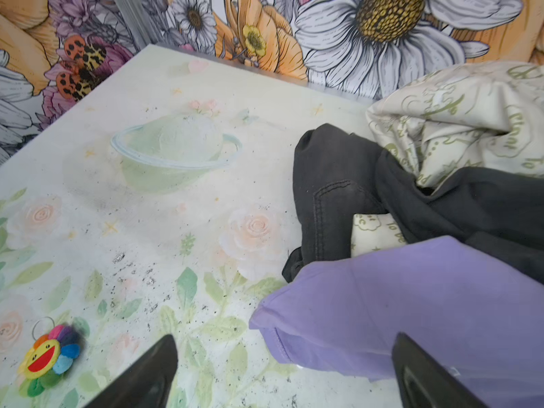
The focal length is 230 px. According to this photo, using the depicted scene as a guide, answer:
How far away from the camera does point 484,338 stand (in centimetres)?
14.4

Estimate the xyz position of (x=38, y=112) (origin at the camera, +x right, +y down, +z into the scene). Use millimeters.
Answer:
(-528, -196, 562)

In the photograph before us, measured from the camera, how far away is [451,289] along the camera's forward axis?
0.536 ft

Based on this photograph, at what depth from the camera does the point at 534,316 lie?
138mm

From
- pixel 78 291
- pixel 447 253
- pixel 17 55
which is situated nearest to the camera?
pixel 447 253

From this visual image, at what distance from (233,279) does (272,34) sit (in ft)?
1.59

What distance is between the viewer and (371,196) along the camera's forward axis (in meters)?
0.30

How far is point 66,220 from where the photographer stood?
1.344 ft

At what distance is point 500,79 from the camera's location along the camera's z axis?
0.21 m

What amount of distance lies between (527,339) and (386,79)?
0.45 m

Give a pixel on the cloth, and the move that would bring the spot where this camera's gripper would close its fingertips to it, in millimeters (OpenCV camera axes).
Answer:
(423, 310), offset (114, 22, 75)

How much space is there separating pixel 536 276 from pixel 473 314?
5.8 cm

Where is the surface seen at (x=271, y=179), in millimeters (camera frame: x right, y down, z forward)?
(0, -38, 401)

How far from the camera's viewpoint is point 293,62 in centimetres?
53.2

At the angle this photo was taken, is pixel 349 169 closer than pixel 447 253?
No

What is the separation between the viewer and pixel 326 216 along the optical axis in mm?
265

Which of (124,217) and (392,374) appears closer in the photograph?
(392,374)

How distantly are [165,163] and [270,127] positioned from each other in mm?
210
